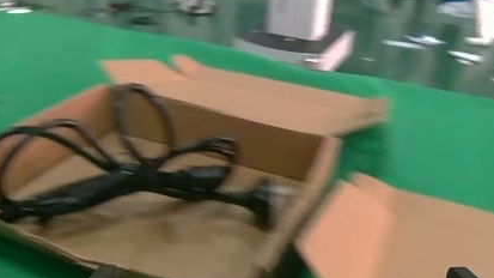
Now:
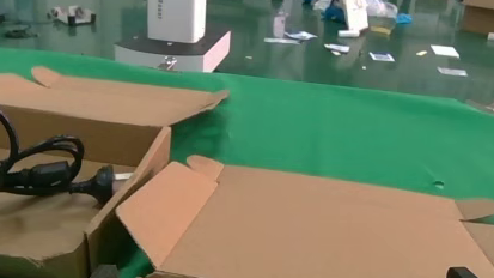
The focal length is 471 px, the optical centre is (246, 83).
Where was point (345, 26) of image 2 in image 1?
[476, 34]
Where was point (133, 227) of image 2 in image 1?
[320, 269]
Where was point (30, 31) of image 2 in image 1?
[154, 19]
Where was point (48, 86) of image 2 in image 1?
[191, 77]
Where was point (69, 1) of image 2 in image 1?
out of view
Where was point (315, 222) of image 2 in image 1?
out of view
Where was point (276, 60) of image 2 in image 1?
[398, 65]
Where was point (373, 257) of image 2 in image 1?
out of view
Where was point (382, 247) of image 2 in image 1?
out of view
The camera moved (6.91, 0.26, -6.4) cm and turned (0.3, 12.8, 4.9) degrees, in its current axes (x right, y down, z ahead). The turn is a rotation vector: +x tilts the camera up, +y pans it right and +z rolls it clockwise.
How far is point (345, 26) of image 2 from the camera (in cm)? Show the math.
Same point in image 1: (476, 34)
Lens distortion: small
Corrected for the turn = (476, 34) rotated by (-0.3, -12.8, -4.9) degrees = (352, 26)
Disparity in x = 352 - 345 = 7 px, too small to triangulate
Depth by eye ≈ 434.0 cm
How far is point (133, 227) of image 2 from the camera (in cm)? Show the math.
Same point in image 1: (320, 269)
Lens distortion: small
Corrected for the turn = (320, 269) rotated by (-0.3, -12.8, -4.9) degrees = (230, 267)
Disparity in x = 230 - 133 = 97 px
Pixels from centre = 230 - 246 = -16 px
Depth = (focal length × move right - pixels from centre × move ahead) / disparity = (471 × 6.91 - (-16) × (-6.4)) / 97 = (3254.61 - 102.4) / 97 = 3152.21 / 97 = 32.5 cm
